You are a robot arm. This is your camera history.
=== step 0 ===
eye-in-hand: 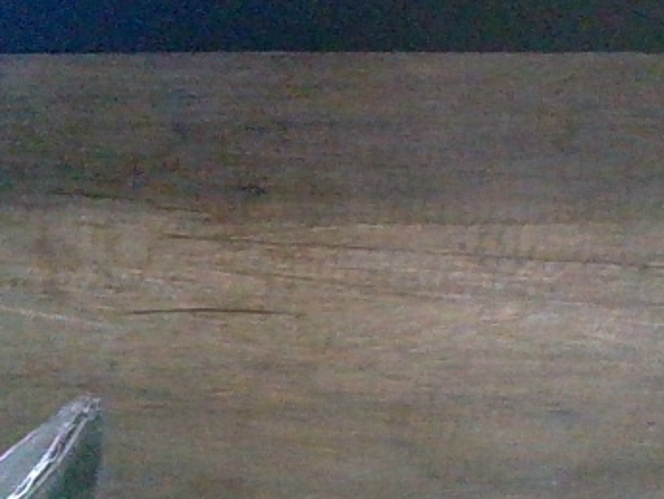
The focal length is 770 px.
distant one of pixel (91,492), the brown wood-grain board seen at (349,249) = brown wood-grain board seen at (349,249)
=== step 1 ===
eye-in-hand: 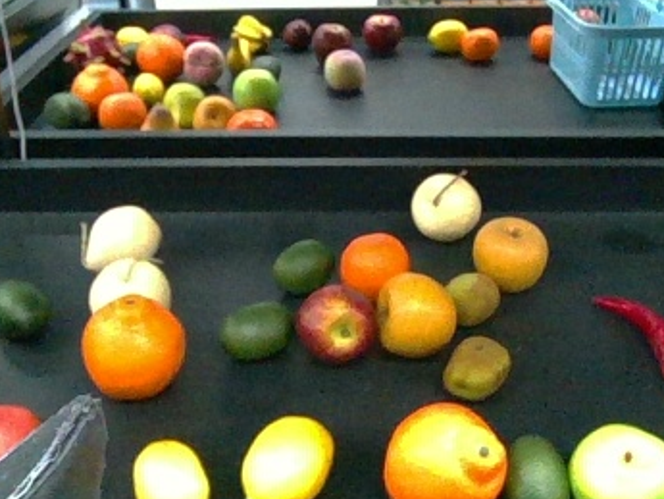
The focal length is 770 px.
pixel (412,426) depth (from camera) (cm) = 59.1
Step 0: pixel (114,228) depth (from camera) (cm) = 30.7
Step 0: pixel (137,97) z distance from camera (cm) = 28.3
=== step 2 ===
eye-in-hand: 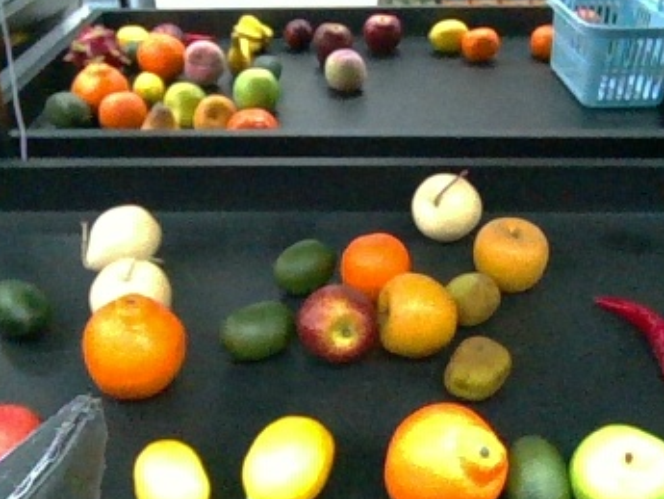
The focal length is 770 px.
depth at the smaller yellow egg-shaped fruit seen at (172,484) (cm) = 58.8
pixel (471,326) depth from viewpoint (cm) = 81.8
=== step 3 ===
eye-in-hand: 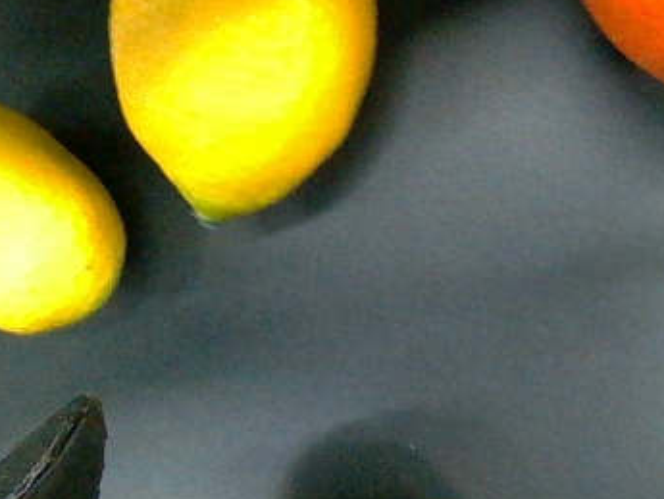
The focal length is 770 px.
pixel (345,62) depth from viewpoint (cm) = 17.2
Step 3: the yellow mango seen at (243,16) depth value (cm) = 16.4
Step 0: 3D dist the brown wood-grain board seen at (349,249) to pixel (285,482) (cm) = 12.8
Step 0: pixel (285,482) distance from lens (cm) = 36.4
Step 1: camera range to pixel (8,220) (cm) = 102.7
